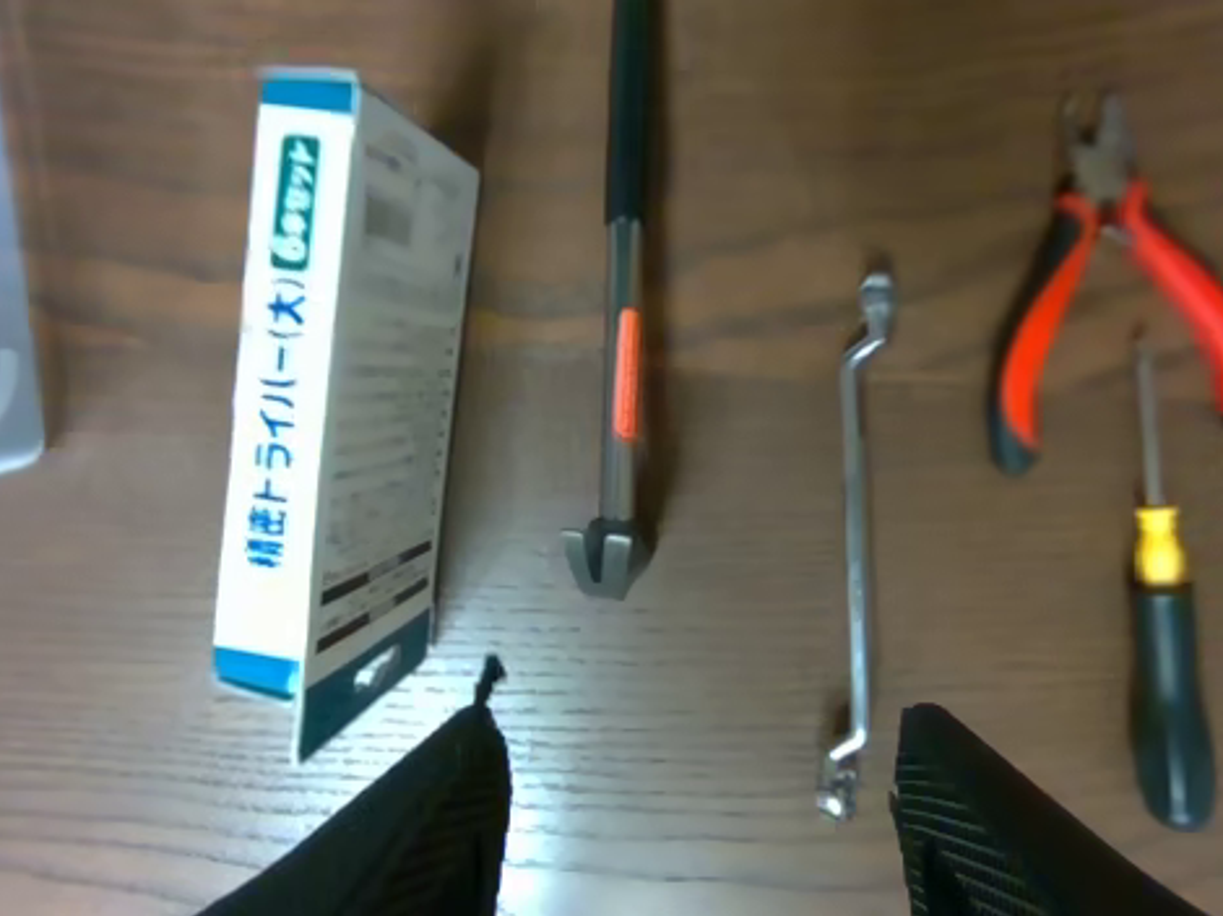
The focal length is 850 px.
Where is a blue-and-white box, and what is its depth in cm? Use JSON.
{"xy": [342, 404], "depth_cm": 18.5}
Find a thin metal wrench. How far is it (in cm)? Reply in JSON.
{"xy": [857, 532], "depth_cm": 25.9}
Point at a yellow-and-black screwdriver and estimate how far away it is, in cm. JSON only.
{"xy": [1164, 649], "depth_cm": 24.9}
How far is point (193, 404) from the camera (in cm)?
25.4
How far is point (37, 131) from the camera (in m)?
0.245
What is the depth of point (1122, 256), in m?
0.252
